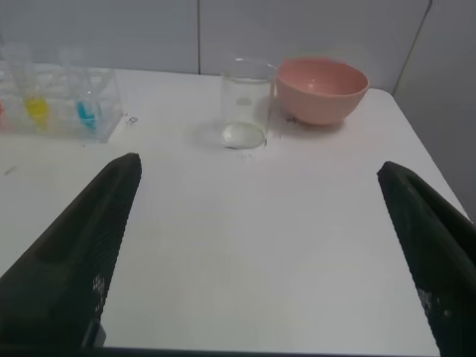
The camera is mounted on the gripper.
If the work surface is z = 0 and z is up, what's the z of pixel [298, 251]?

0.0 centimetres.

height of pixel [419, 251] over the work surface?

20.6 centimetres.

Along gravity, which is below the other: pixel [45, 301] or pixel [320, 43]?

Pixel [320, 43].

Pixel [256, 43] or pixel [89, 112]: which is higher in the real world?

Pixel [256, 43].

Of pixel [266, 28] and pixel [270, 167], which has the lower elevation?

Pixel [270, 167].

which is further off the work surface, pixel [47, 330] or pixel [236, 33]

Pixel [47, 330].

